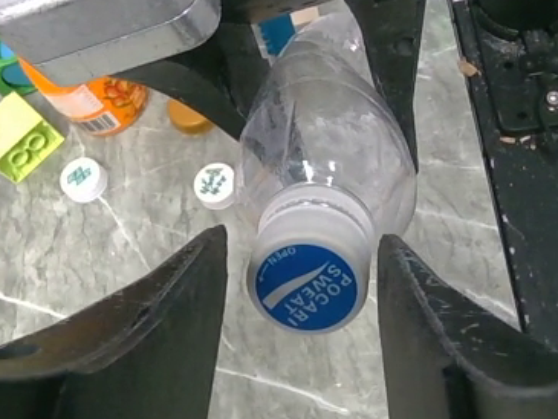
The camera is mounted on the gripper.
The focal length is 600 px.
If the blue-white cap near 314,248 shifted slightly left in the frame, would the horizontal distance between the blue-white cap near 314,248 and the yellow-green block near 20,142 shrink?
Yes.
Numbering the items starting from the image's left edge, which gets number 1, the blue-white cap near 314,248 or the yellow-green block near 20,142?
The yellow-green block.
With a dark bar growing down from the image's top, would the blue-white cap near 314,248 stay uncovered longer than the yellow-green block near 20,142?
Yes.
